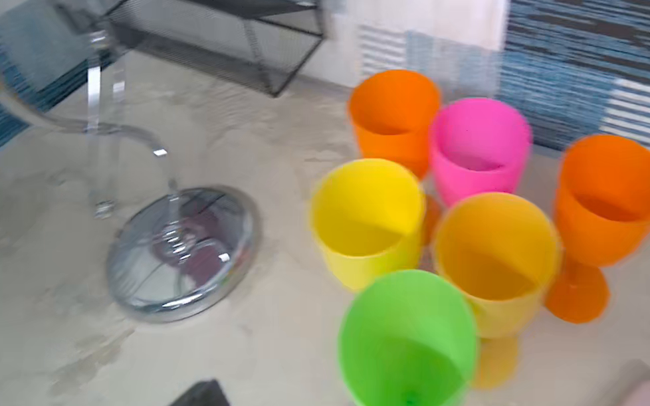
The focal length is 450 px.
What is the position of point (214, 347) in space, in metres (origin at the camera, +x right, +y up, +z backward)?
(-0.097, -0.125, -0.484)

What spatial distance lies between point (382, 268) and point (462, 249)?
0.204ft

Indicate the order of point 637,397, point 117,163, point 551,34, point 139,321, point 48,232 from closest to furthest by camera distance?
point 637,397, point 551,34, point 139,321, point 48,232, point 117,163

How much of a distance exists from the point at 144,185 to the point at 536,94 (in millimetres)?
504

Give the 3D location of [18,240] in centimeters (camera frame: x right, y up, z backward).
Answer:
(-32.6, -3.3, -61.3)

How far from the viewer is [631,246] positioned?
0.301 meters

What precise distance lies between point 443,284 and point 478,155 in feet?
0.547

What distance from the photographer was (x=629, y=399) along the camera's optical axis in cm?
33.7

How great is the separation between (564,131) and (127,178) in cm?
56.2

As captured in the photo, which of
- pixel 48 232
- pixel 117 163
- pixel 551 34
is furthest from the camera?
pixel 117 163

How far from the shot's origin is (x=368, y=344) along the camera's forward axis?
1.021 ft

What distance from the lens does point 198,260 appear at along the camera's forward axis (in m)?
0.523

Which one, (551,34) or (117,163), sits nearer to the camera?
(551,34)

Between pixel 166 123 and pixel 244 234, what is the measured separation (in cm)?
25.2

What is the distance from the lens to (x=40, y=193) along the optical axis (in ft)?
2.144

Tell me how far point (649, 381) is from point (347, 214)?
0.950 ft

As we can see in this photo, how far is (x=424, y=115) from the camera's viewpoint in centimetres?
42.4

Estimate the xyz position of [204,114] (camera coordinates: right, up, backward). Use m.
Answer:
(-0.162, 0.122, -0.699)

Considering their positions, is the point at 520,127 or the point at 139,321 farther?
the point at 139,321

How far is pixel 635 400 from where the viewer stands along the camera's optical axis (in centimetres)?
33.6

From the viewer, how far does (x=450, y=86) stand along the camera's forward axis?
1.928ft

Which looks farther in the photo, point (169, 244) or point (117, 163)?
point (117, 163)

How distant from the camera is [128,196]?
0.626 m
